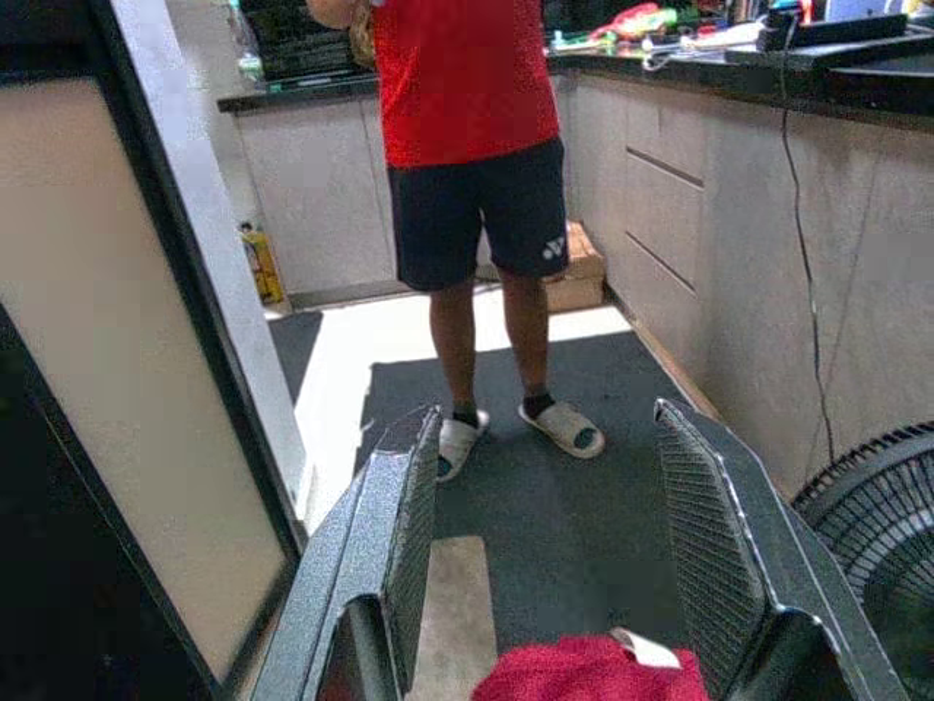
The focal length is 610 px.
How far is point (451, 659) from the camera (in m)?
1.000
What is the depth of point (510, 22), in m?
1.005
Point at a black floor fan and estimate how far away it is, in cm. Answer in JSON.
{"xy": [867, 504], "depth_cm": 50.6}
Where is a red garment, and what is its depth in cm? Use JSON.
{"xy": [464, 86], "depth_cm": 104.0}
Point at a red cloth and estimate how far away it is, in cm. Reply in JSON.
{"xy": [578, 668], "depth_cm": 31.1}
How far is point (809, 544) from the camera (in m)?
0.073
